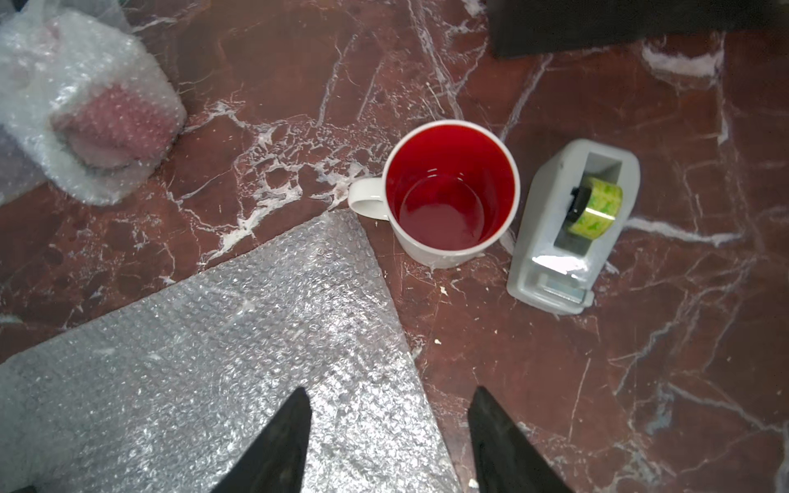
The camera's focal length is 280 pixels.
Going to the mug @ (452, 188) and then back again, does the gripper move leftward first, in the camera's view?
No
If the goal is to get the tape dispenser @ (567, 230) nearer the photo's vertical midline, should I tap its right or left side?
Right
